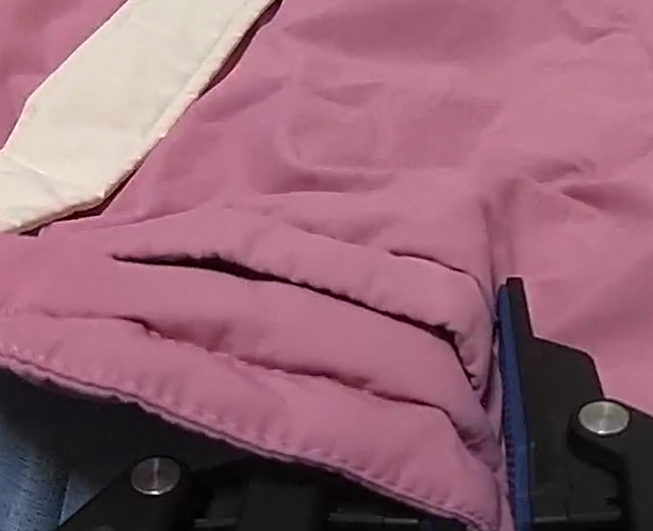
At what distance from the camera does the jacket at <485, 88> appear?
0.178 metres
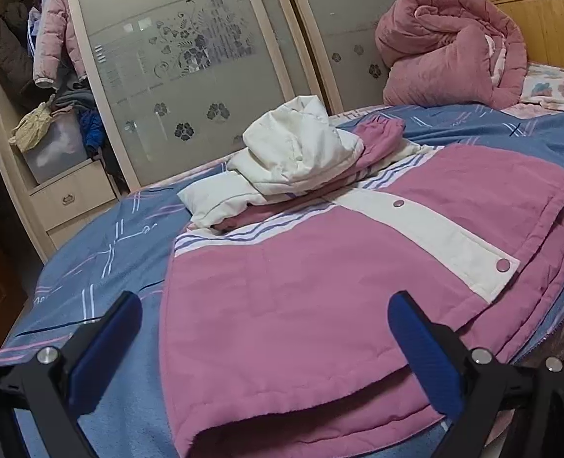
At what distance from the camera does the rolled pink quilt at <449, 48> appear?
0.823 metres
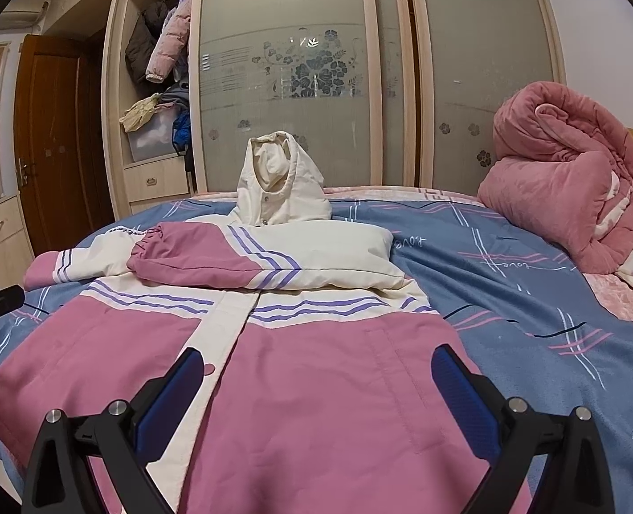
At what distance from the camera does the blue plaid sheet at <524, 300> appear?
0.303 metres
